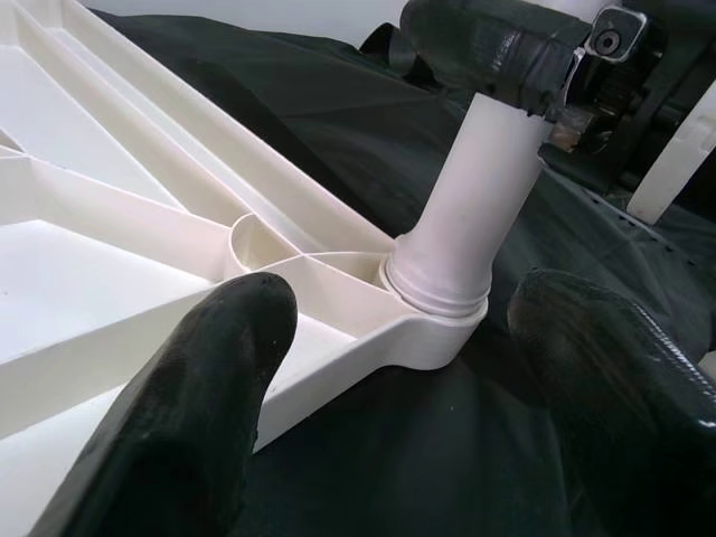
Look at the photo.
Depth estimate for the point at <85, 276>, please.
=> The depth is 7.0 inches.
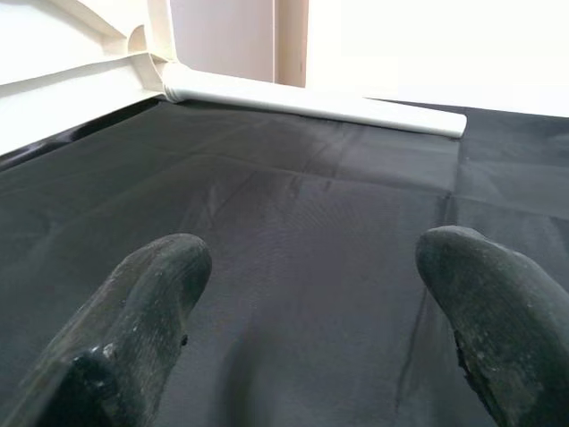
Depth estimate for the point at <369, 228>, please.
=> The depth is 8.9 inches.
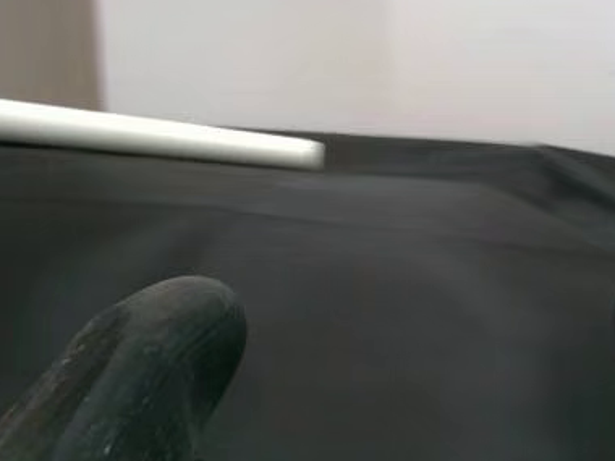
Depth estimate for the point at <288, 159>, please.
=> The depth is 21.2 inches.
